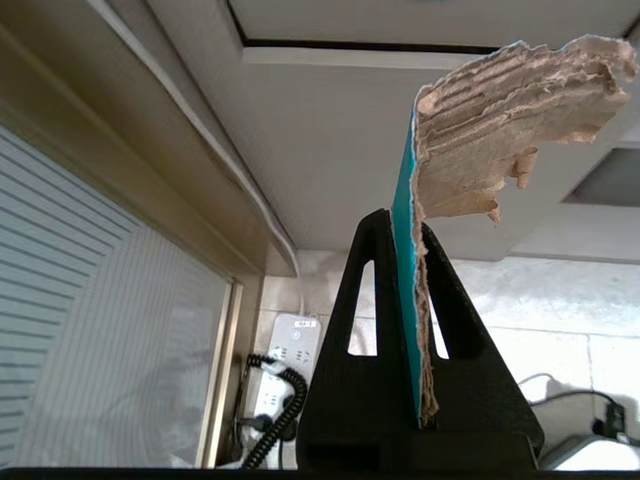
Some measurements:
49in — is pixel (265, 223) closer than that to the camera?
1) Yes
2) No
1)

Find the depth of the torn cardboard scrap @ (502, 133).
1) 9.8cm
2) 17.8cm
1)

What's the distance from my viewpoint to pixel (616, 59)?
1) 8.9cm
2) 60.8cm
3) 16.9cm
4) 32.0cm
1)

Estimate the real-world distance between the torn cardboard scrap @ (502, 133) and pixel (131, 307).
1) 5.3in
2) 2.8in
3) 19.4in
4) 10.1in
3)

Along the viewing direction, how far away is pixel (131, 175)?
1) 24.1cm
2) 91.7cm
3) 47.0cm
3)

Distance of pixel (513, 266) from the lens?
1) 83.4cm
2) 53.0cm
1)

